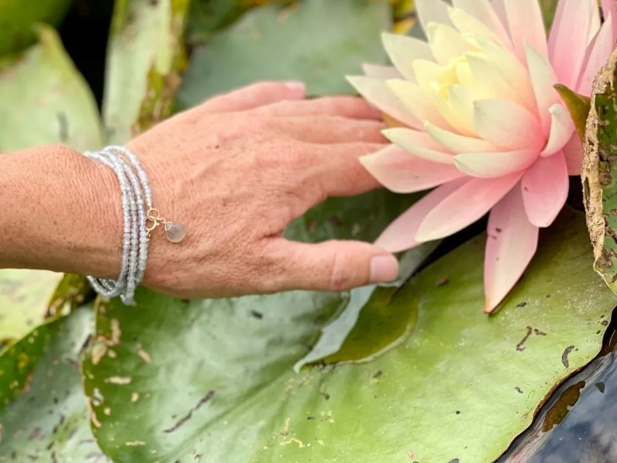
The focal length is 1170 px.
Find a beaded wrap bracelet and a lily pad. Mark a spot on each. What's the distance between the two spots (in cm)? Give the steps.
Beaded wrap bracelet: at (132, 223), depth ≈ 48.1 cm
Lily pad: at (289, 47), depth ≈ 64.3 cm
Offset across the image ≈ 12.3 cm
Depth offset = 64.3 - 48.1 = 16.2 cm
Total distance = √(offset across the image² + depth offset²) = √(12.3² + 16.2²) = 20.3 cm
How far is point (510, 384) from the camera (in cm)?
44.1
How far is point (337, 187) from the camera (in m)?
0.51
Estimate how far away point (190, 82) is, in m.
0.64
